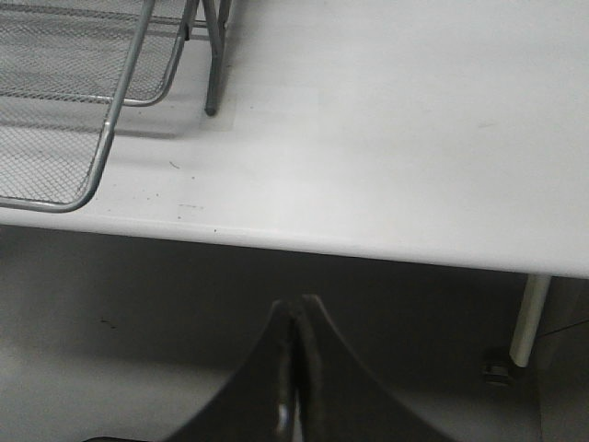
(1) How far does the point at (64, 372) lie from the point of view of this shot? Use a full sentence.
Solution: The distance from the camera to the point at (64, 372) is 103.9 centimetres.
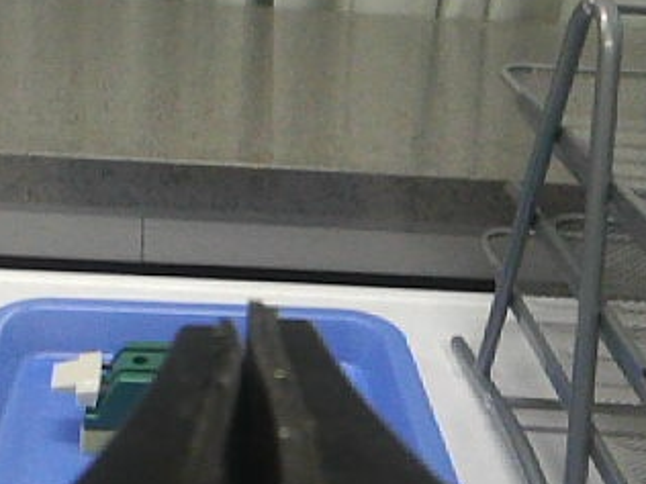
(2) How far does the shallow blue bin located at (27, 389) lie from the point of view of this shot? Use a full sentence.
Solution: The distance from the camera to the shallow blue bin located at (27, 389) is 60.9 centimetres.
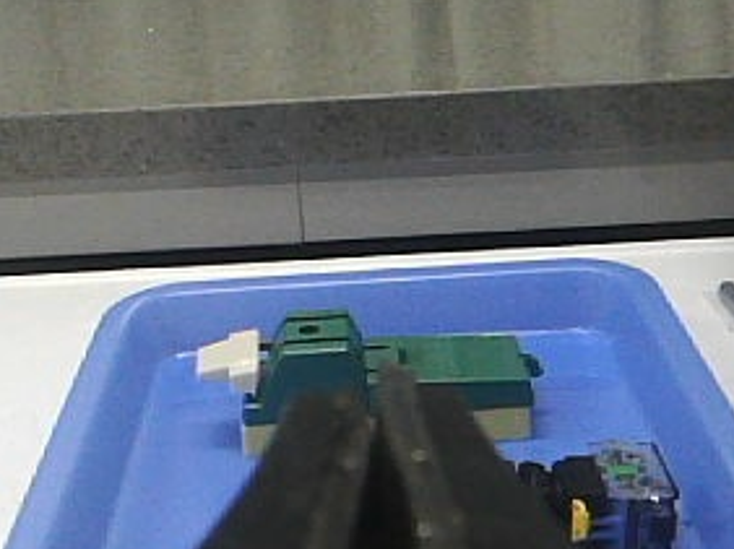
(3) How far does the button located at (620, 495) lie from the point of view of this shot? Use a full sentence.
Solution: The distance from the camera to the button located at (620, 495) is 44.9 centimetres.
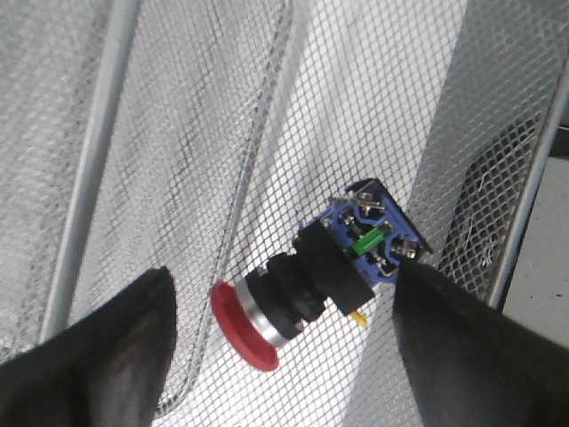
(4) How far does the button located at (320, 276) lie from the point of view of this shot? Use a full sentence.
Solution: The distance from the camera to the button located at (320, 276) is 18.1 centimetres.
